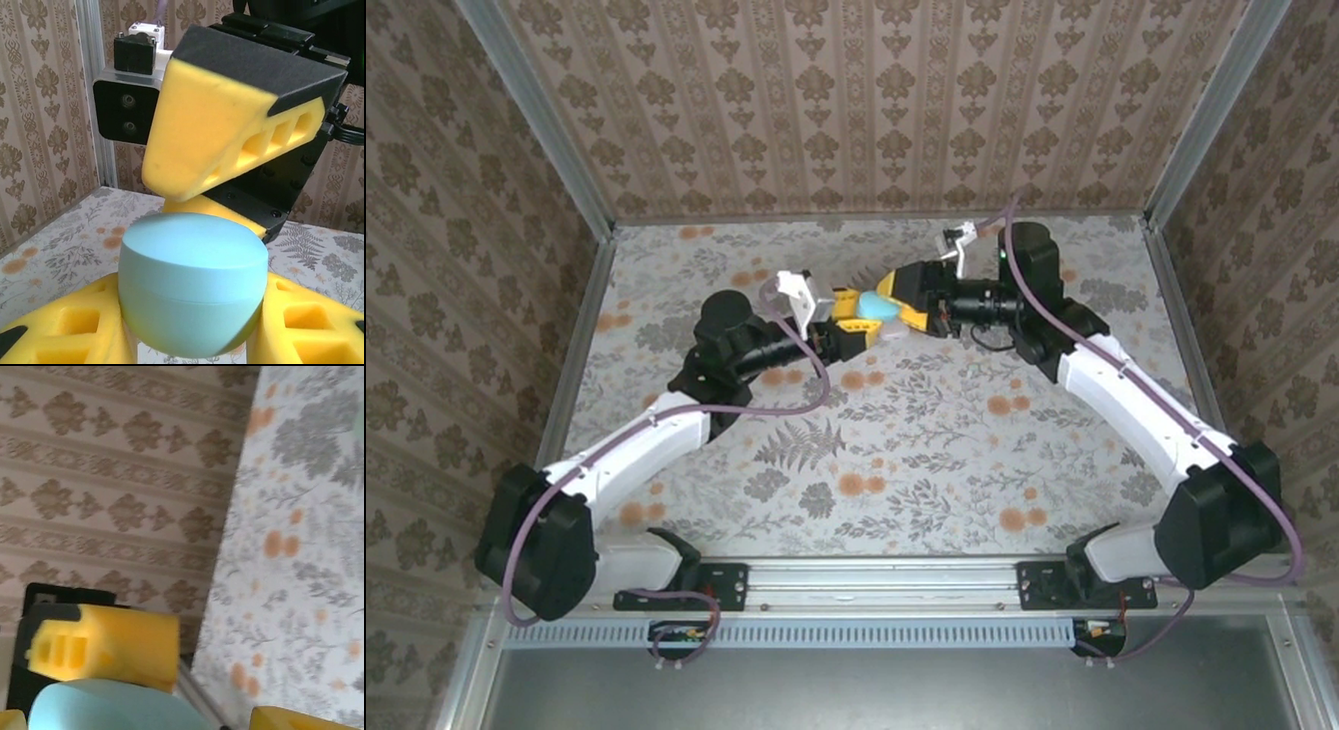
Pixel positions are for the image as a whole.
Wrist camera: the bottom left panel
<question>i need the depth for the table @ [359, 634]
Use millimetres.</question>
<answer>428 millimetres</answer>
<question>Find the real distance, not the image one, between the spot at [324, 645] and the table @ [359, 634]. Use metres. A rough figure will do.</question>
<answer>0.05 metres</answer>
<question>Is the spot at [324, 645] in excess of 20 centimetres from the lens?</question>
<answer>yes</answer>
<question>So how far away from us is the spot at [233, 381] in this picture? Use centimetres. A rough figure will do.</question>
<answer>75 centimetres</answer>
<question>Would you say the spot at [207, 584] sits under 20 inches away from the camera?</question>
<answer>no</answer>
